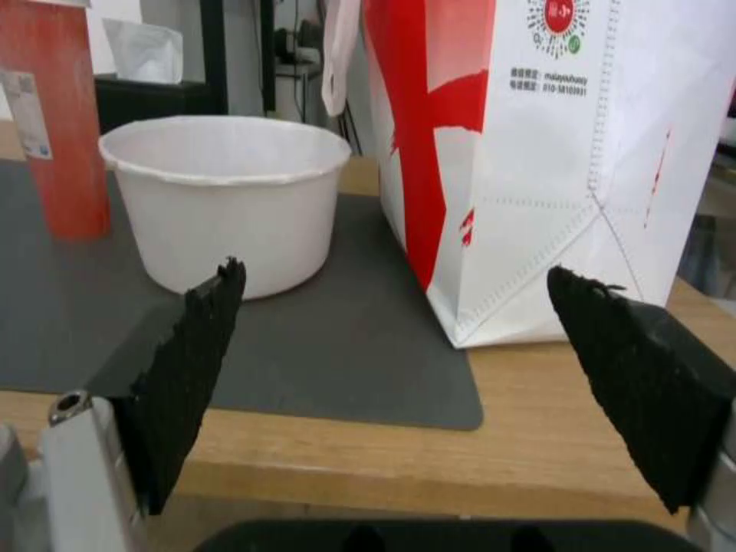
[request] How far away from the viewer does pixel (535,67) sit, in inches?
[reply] Around 9.3 inches.
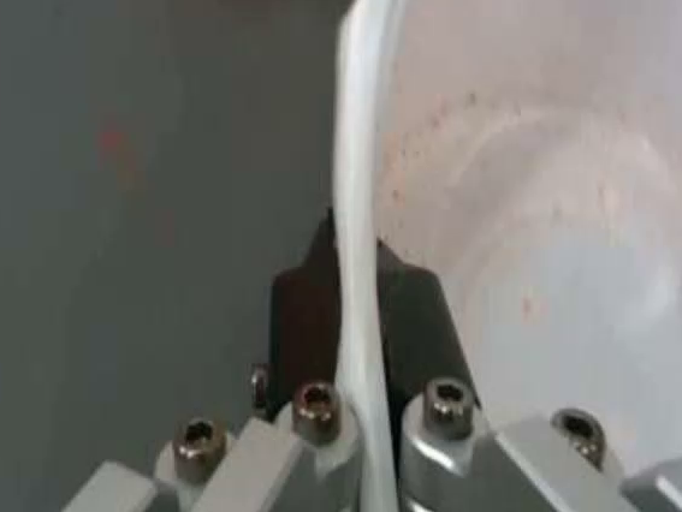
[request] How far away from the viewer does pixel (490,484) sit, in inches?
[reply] Around 3.3 inches.
